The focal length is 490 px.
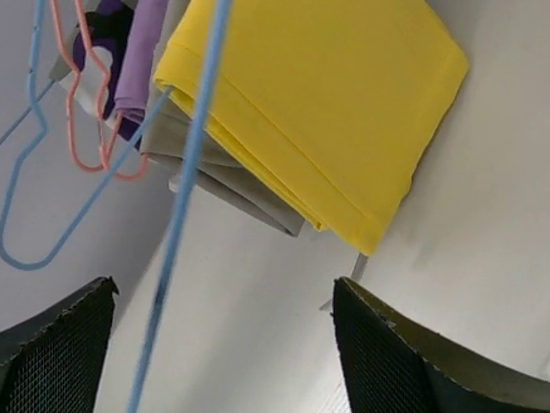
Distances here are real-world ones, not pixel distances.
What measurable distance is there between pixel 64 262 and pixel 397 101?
1.721 ft

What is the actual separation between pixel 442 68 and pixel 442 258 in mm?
175

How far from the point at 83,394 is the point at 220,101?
0.229m

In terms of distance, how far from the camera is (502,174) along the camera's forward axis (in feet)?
1.443

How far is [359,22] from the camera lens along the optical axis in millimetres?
389

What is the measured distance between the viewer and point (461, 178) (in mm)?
462

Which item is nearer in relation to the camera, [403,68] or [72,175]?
[403,68]

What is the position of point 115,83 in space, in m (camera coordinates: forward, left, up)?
(0.435, 0.144, 0.111)

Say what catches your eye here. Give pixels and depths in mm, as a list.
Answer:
- yellow garment (321, 74): 367 mm

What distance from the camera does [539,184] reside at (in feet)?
1.375

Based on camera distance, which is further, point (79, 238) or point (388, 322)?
point (79, 238)

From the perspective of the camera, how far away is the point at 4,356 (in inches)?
3.19

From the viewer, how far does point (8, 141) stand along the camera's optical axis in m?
0.598

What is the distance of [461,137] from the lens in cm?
47.6

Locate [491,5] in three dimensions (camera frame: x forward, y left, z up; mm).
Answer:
(507, -213, 198)

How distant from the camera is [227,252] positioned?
617 millimetres

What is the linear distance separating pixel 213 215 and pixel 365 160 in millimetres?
295

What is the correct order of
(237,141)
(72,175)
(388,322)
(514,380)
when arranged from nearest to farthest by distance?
(514,380) < (388,322) < (237,141) < (72,175)
